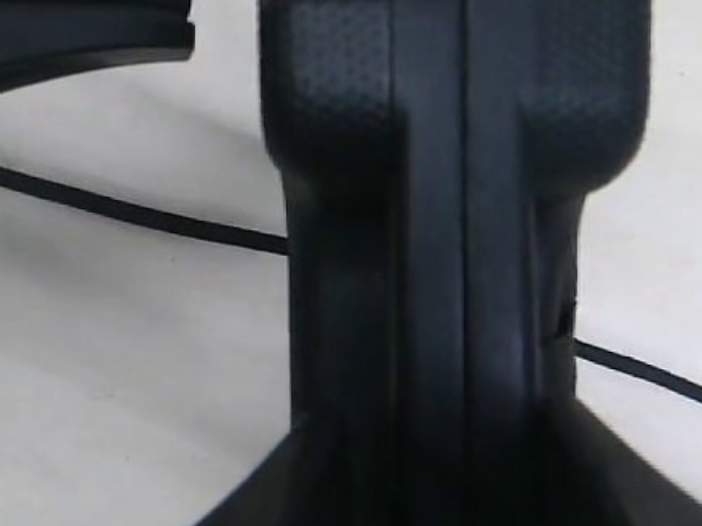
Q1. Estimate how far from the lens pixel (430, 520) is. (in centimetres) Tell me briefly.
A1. Approximately 10.3 cm.

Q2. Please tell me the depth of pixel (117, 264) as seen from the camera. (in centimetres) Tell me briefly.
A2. I'd say 32.0 cm.

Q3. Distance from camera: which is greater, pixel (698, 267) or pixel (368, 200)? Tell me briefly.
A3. Farther: pixel (698, 267)

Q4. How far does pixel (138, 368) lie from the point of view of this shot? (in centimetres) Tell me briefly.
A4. It's about 32.0 cm away.

